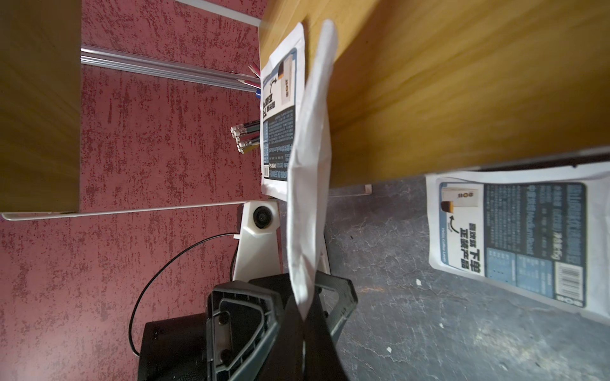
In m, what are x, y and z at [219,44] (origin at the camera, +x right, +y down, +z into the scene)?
(-0.222, -0.360, 0.582)

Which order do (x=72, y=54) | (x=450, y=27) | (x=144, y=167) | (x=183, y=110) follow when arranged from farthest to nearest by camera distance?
1. (x=183, y=110)
2. (x=144, y=167)
3. (x=72, y=54)
4. (x=450, y=27)

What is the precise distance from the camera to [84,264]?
1.704 feet

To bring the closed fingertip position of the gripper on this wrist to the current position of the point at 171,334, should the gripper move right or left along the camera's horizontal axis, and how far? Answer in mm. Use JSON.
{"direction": "left", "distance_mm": 127}

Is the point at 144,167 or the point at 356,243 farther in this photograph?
the point at 144,167

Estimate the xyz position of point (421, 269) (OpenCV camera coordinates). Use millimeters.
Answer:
(144, 93, 255)

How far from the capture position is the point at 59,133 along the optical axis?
14.8 centimetres

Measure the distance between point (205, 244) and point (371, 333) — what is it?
0.51 m

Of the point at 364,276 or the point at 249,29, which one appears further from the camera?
the point at 249,29

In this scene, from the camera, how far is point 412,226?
264 mm

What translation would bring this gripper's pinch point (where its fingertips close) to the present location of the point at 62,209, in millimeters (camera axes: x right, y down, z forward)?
(-168, -36, 55)

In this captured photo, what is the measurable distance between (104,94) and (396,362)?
0.85 meters

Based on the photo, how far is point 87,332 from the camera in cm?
51.0

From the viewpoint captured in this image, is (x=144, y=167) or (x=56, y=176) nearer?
(x=56, y=176)

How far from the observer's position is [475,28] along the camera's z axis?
0.06m

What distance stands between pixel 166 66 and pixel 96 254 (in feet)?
1.67

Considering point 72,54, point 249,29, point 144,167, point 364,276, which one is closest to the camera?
point 72,54

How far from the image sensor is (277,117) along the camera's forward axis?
182mm

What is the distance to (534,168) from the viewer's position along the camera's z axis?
6.37 inches

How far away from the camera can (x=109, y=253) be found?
0.54m

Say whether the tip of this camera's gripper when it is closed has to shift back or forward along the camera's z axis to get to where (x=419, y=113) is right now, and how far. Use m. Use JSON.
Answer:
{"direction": "back", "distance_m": 0.021}

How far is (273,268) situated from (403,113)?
179mm

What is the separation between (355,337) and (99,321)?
0.61 m

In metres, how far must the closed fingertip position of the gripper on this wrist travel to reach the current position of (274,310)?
0.04

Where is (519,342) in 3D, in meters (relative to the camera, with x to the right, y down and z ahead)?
(0.183, 0.122, 0.179)

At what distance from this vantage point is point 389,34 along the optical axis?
3.36 inches

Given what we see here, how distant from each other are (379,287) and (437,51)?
31.2cm
